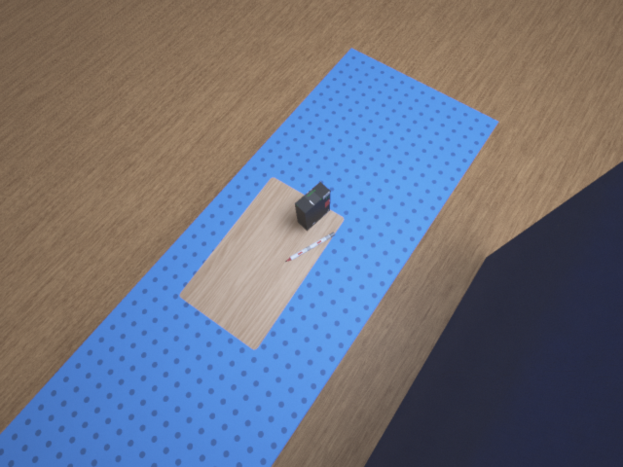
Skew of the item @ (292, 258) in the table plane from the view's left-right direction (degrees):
31
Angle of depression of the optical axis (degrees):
69
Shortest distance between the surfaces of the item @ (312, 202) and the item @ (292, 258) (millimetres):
38
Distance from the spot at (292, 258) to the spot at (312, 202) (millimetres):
151
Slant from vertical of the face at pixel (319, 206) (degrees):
1
